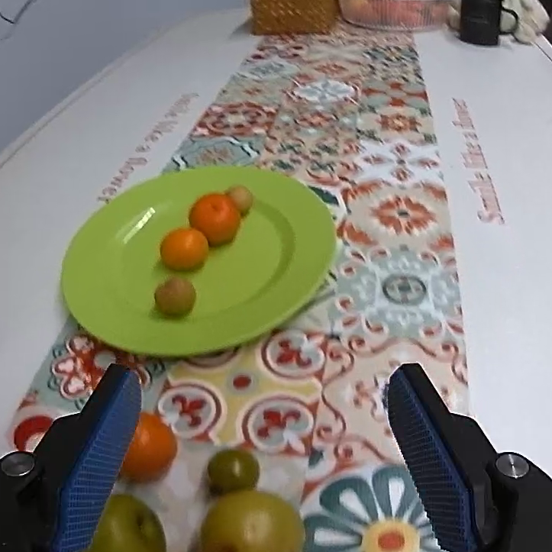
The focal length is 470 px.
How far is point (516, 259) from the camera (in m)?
0.339
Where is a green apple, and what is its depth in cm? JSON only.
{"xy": [127, 547], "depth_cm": 17.2}
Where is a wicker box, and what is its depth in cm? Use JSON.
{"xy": [288, 2], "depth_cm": 81.9}
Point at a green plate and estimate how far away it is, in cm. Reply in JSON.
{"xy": [255, 282], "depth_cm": 34.4}
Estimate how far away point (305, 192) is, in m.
0.397
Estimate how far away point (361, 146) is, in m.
0.490
